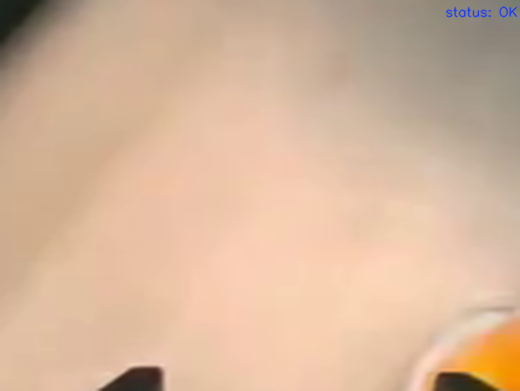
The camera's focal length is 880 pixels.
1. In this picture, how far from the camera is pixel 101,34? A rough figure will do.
roughly 16 cm
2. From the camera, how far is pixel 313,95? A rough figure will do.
roughly 16 cm
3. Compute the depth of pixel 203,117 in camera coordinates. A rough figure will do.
roughly 16 cm
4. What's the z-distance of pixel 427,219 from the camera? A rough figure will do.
roughly 15 cm
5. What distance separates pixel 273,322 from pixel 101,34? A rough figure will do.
roughly 6 cm
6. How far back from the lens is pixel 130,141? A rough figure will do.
roughly 15 cm
